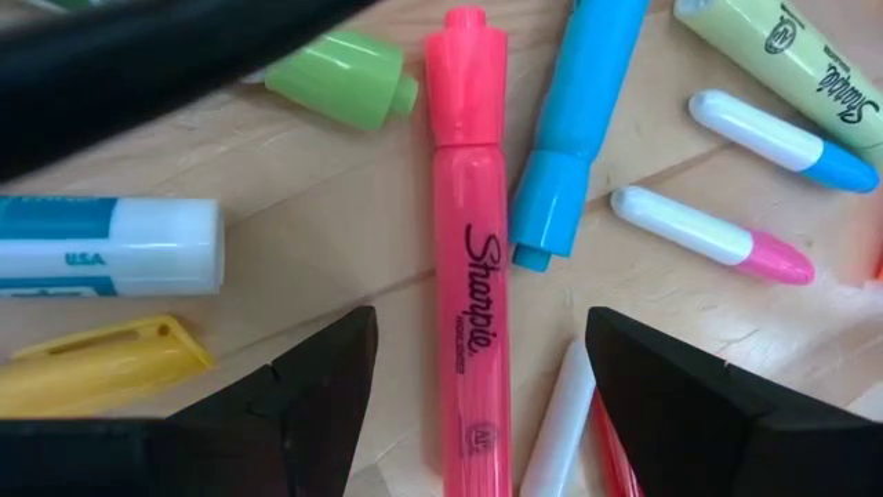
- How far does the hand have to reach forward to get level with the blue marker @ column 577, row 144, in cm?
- 1.3 centimeters
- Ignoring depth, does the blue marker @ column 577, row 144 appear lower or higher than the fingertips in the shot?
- Higher
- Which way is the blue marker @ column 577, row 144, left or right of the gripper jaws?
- Right
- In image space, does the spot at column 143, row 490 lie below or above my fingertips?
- Below
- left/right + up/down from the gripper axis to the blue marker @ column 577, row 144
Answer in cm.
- Right 2.2 centimeters, then up 4.3 centimeters
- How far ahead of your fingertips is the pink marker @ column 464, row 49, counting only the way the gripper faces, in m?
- 0.007 meters
